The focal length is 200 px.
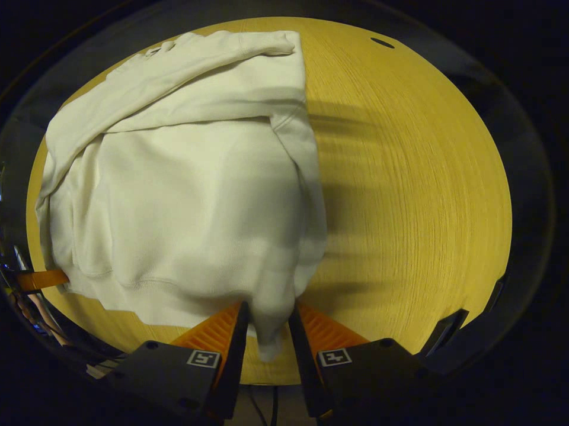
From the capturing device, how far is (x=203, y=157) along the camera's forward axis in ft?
0.447

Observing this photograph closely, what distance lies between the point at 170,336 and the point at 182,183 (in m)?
0.175

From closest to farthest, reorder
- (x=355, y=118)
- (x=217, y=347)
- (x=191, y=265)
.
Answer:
(x=217, y=347) → (x=191, y=265) → (x=355, y=118)

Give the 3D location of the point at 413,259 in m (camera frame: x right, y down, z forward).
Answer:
(0.117, 0.046, 0.138)

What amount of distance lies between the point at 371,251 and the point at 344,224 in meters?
0.035

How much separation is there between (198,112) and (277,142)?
3.19 inches

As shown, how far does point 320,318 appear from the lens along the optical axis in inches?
4.24

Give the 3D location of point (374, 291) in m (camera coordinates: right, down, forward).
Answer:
(0.077, 0.074, 0.135)

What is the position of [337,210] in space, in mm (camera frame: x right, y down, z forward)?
(41, -2, 141)

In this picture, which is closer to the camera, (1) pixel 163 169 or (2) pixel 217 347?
(2) pixel 217 347

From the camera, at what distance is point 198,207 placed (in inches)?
5.21

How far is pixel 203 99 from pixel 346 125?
13.6cm

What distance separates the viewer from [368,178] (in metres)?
0.144

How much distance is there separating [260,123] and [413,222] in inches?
6.28

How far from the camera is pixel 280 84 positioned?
0.140 meters

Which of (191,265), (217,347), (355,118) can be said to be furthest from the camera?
(355,118)

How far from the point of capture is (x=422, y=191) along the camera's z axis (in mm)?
144

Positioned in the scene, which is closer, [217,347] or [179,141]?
[217,347]

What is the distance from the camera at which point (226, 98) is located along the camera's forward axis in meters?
0.137

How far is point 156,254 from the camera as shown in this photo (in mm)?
125

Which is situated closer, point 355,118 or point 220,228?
point 220,228

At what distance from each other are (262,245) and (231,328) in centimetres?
6.7

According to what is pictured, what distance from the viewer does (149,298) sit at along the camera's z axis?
0.397 feet
